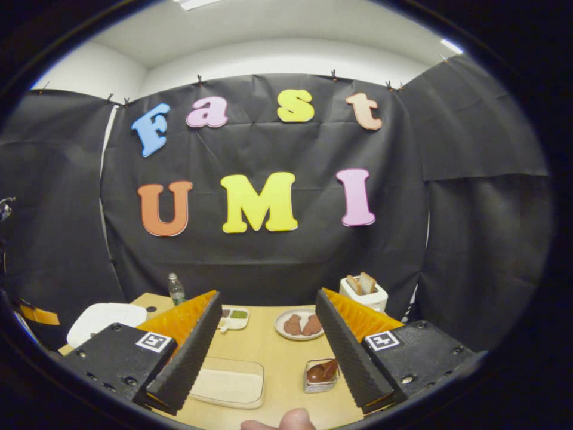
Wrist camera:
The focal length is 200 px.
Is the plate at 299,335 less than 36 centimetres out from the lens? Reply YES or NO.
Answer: NO
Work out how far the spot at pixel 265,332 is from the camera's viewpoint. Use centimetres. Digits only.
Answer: 56.8
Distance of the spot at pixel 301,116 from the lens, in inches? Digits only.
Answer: 36.1
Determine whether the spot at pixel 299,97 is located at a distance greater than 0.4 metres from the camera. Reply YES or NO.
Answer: YES
